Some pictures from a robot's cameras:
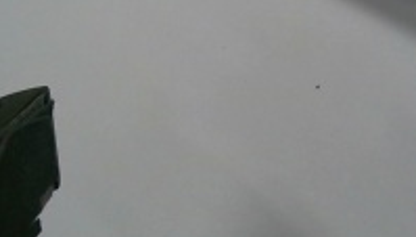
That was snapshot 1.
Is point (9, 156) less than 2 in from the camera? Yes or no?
No.

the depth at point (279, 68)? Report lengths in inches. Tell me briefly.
Somewhere near 8 in.

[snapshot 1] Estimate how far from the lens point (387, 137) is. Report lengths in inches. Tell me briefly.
Somewhere near 7 in.

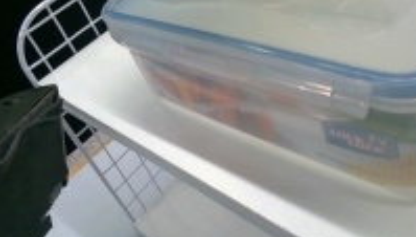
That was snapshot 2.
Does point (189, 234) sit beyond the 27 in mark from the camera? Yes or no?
No.

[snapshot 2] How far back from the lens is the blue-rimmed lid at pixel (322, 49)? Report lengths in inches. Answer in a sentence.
I'd estimate 6 in.

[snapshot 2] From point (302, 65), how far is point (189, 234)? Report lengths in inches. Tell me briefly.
Just about 12 in.

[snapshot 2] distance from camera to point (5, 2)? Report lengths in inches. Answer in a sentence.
It's about 44 in away.

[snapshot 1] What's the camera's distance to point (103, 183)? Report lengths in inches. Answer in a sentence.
The camera is 7 in from point (103, 183).

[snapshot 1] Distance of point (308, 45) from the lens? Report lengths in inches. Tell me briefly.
Approximately 8 in.

